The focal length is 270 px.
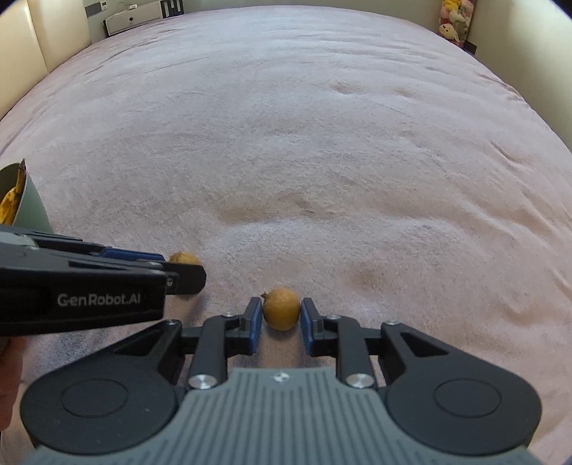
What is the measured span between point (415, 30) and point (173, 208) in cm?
118.9

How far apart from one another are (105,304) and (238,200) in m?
0.16

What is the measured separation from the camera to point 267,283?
18.3 cm

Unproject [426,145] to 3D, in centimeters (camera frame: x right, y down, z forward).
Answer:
(16.9, -11.2, 26.9)

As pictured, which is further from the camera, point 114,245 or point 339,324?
point 114,245

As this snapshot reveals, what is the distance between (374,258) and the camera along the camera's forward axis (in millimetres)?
191

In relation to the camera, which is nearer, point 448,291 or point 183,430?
point 183,430

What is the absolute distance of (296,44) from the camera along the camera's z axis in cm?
48.6

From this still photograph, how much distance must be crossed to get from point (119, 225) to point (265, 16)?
0.97 meters

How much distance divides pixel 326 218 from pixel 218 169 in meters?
0.12

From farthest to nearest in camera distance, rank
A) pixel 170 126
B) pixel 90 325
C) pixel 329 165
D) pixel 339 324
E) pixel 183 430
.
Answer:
pixel 170 126, pixel 329 165, pixel 339 324, pixel 90 325, pixel 183 430

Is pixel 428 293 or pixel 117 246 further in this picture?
pixel 117 246

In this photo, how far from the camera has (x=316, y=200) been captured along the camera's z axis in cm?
22.3

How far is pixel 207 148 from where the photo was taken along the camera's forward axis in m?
0.27

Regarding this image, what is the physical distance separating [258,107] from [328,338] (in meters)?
0.30

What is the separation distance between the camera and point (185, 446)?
3.6cm

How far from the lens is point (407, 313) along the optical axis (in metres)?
0.17

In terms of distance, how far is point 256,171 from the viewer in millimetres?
243

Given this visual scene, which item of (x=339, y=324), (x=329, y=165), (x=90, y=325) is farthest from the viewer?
(x=329, y=165)

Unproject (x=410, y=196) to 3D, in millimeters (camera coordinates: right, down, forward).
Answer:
(117, -40, 224)

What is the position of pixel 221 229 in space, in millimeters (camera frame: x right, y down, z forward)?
(-49, -9, 210)

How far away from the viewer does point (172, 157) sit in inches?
10.35

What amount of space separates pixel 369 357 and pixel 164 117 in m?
0.37
